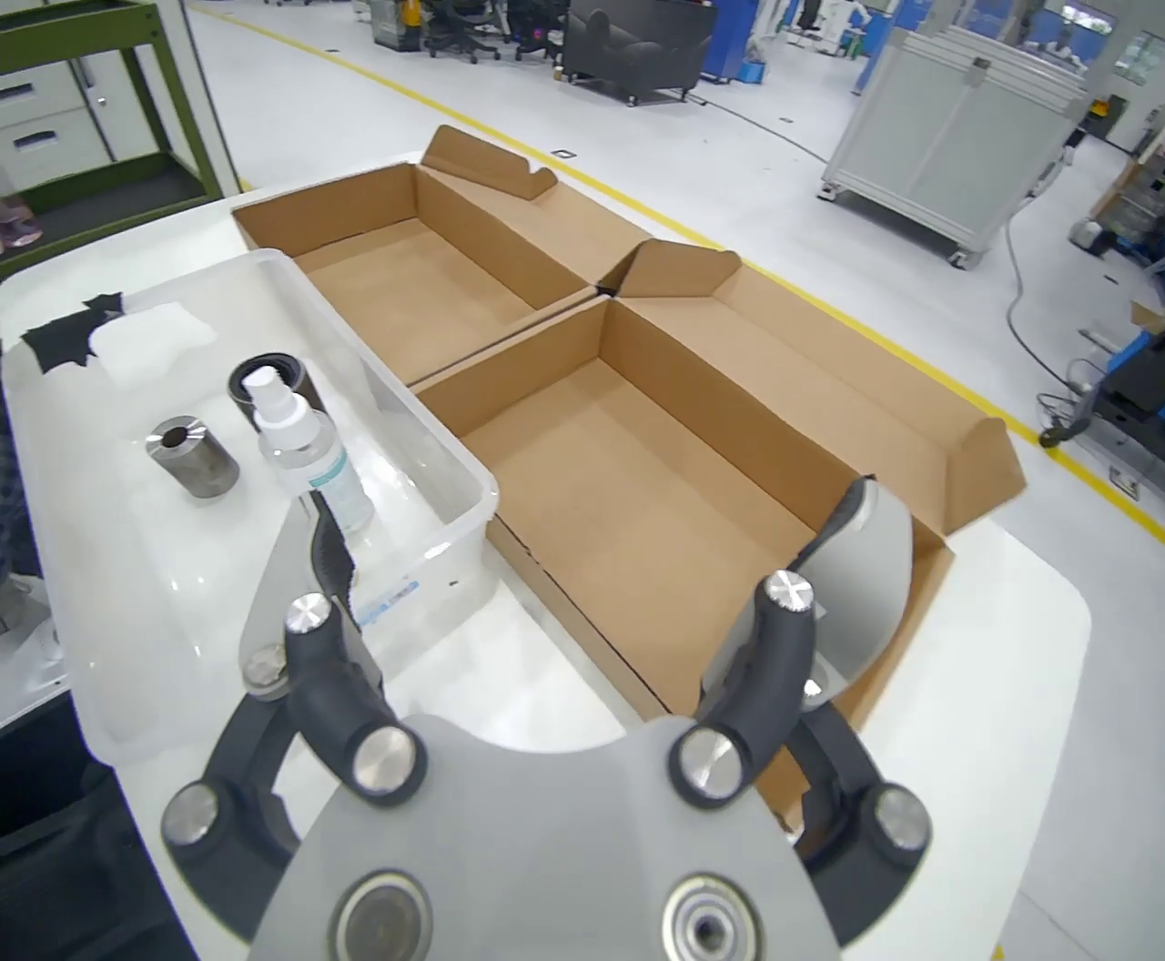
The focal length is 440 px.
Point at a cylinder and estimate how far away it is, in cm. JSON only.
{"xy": [195, 453], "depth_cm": 28.9}
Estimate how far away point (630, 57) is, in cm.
308.5
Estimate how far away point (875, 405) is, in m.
0.449
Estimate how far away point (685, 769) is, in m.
0.054
